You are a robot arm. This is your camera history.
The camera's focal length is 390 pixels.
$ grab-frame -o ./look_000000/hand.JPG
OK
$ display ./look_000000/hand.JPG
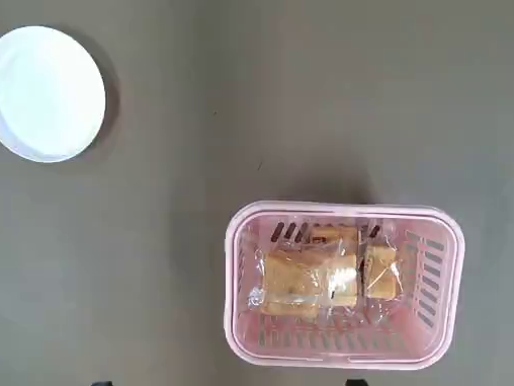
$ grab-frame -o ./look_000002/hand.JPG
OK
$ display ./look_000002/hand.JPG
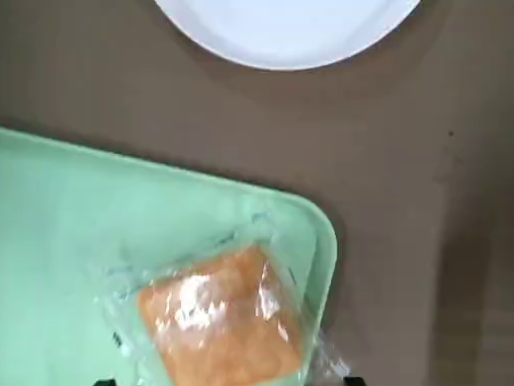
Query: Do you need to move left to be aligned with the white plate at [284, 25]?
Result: no
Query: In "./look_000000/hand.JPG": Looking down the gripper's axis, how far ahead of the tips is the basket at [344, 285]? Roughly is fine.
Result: 13 inches
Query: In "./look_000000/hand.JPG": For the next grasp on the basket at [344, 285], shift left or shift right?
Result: right
